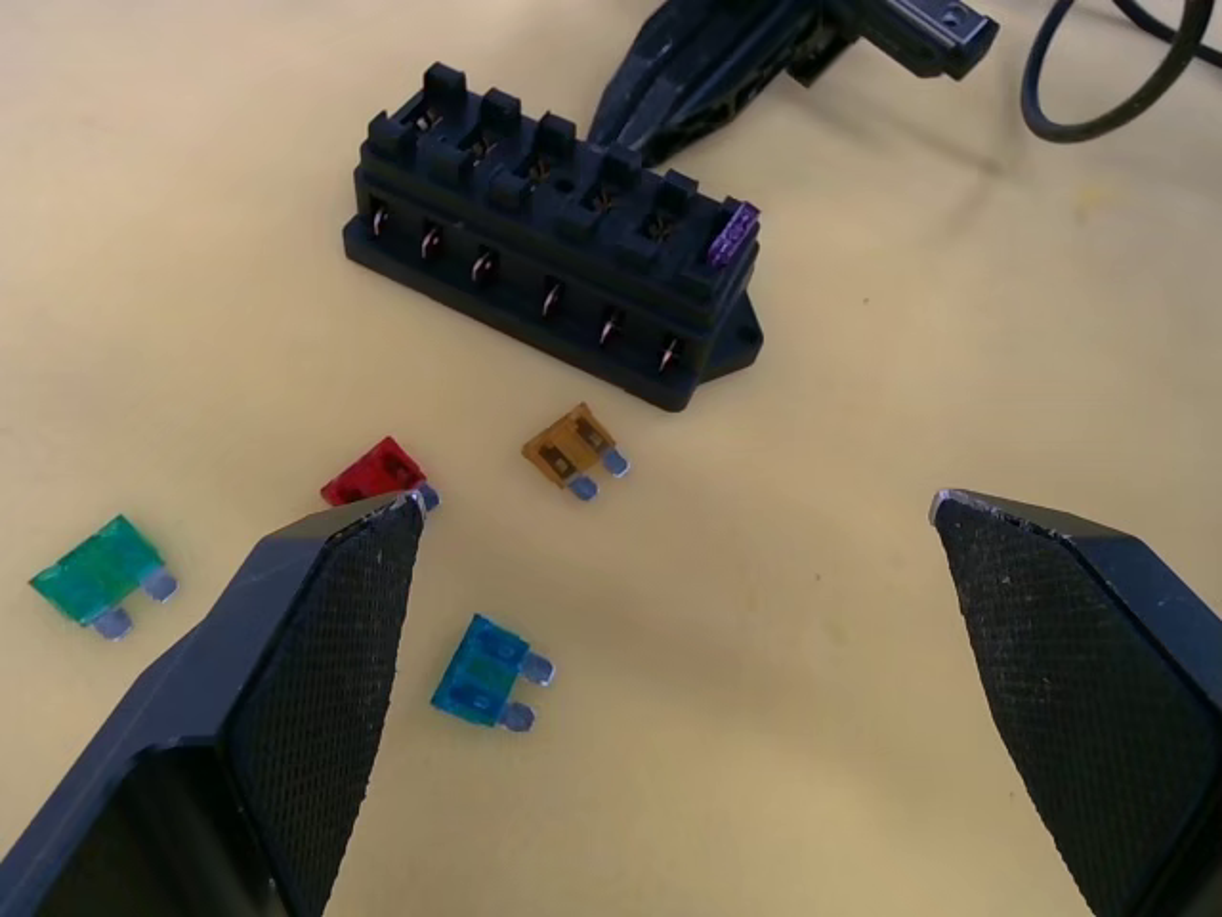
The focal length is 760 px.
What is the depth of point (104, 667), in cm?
13.9
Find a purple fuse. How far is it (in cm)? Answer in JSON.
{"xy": [736, 234], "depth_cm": 17.2}
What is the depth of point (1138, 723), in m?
0.064
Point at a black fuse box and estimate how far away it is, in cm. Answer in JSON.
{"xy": [537, 230], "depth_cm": 17.6}
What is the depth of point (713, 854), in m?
0.136
